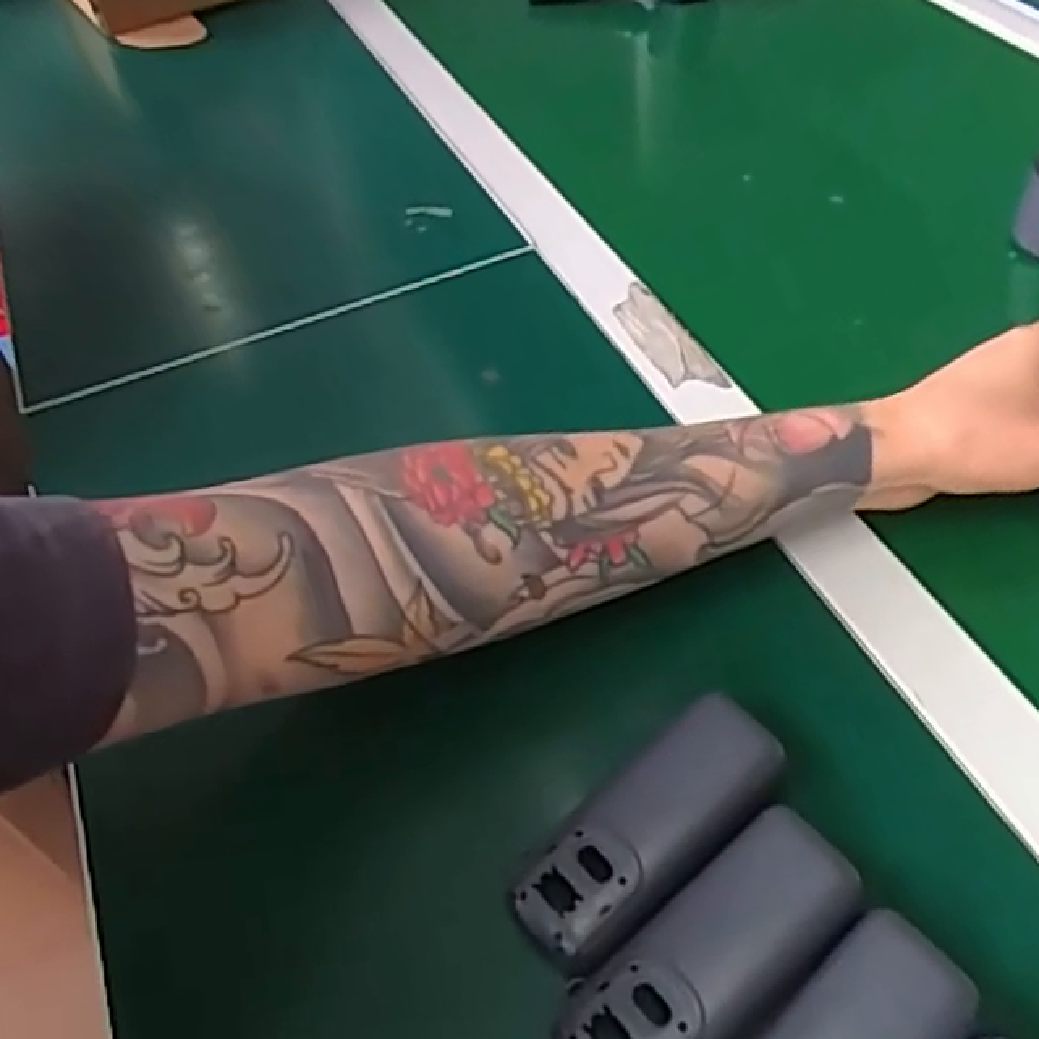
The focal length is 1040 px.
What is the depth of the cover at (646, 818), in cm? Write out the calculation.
Edge pixels: (532, 943), (762, 724)
Real span ≈ 10.8 cm
Span in pixels = sqrt((762 - 532)^2 + (943 - 724)^2) = 318 px
Distance from the camera = focal length * real span / span in pixels = 1040 * 10.8 / 318 = 35.3 cm
